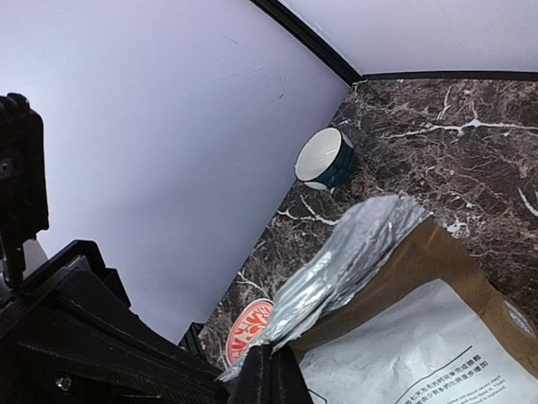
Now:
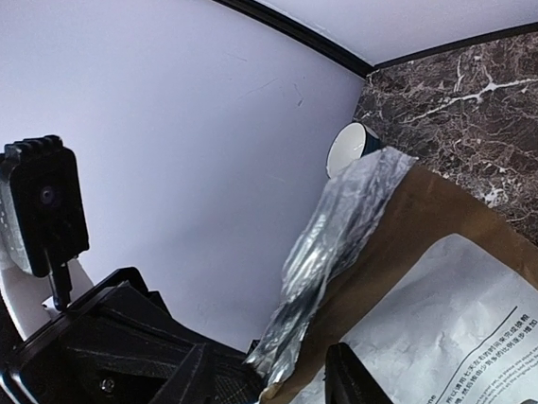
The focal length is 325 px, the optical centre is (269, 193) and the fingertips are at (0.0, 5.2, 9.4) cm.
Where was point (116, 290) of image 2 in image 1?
[75, 274]
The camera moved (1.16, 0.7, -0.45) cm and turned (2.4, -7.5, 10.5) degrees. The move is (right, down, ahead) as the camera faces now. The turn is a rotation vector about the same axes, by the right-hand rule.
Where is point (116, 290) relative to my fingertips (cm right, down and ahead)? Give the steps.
Same point in image 1: (75, 274)
Lens distortion: too large to triangulate
Depth ≈ 13.6 cm
Right of the camera ≈ -7.2 cm
Down from the camera ≈ 4.6 cm
Offset = (right, down, depth) − fingertips = (-7.2, 4.6, 13.6) − (0.0, 5.2, 9.4) = (-7.2, -0.6, 4.2) cm
Would closing now pinch that exact spot? no
